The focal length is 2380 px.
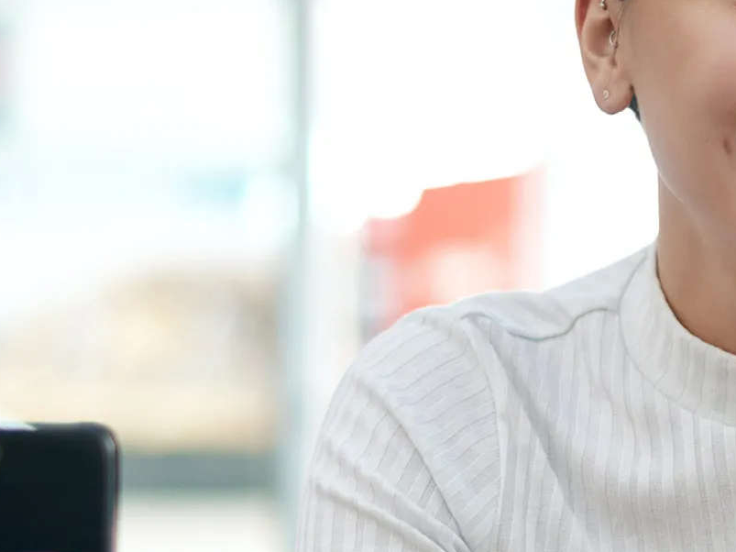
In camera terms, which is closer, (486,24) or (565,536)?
(565,536)

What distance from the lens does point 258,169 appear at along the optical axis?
17.4 ft

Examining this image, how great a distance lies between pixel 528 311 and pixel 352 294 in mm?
3960

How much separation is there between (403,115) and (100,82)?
0.86 meters

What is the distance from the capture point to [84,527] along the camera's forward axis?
3.53ft

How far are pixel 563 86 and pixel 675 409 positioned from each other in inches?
185

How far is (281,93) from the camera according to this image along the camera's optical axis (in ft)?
17.3

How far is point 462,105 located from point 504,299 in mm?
4393

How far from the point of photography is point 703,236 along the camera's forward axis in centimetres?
152

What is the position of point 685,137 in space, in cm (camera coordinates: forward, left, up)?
(145, -19, 8)

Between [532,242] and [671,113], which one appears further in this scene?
[532,242]

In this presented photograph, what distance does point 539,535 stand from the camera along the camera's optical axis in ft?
4.83

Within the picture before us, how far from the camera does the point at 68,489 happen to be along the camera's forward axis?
108cm

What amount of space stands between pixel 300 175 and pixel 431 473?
3832 mm

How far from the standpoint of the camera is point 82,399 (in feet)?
17.5

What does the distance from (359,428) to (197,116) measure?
12.6 ft

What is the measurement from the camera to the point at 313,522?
4.85 feet

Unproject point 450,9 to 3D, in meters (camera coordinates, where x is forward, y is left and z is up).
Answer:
(5.95, -0.20, 0.66)

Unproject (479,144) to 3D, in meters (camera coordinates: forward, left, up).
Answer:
(6.01, -0.28, 0.33)

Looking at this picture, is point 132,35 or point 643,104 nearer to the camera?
point 643,104

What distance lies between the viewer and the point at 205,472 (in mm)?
5324
